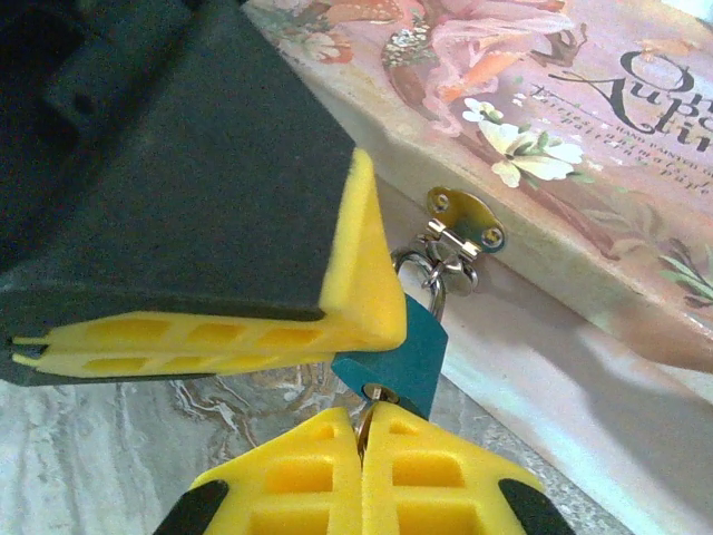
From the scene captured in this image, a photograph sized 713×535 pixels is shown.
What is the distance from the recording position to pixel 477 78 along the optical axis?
127mm

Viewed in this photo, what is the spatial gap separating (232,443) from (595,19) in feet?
0.630

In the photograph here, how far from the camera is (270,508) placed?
0.193ft

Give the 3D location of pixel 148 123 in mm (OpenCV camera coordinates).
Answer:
(-23, -16, 47)

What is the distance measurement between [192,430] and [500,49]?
156 mm

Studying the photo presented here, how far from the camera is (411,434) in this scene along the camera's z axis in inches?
3.12

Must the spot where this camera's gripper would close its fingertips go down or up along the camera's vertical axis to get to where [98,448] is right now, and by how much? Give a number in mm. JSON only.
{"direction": "down", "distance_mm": 20}

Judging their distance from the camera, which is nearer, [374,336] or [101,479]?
[374,336]

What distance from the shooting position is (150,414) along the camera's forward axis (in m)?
0.139

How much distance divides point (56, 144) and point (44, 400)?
0.414 ft

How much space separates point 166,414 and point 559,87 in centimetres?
16.0

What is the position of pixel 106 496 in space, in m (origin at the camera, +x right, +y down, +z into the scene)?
(-0.073, 0.066, 0.125)

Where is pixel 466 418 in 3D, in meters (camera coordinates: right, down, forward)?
(0.039, 0.054, 0.156)

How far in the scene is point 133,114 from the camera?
0.154ft

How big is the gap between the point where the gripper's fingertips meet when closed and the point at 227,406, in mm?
69

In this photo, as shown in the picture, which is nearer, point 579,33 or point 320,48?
point 320,48

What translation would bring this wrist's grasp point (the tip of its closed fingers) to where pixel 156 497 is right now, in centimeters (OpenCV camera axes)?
(-6.0, 3.2, 3.3)

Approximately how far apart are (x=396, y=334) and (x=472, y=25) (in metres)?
0.112

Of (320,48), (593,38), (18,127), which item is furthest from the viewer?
(593,38)

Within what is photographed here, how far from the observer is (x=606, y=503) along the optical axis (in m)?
0.144

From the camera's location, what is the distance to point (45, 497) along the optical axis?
0.400 ft

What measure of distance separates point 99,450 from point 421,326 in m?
0.107

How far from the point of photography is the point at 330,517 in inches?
2.22

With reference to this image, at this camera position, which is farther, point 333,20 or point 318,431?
point 333,20

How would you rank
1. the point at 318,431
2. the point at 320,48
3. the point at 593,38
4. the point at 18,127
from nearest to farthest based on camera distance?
1. the point at 18,127
2. the point at 318,431
3. the point at 320,48
4. the point at 593,38

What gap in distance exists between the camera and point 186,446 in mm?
136

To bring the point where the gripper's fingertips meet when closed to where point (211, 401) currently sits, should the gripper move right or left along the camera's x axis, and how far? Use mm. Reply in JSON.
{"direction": "left", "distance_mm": 50}
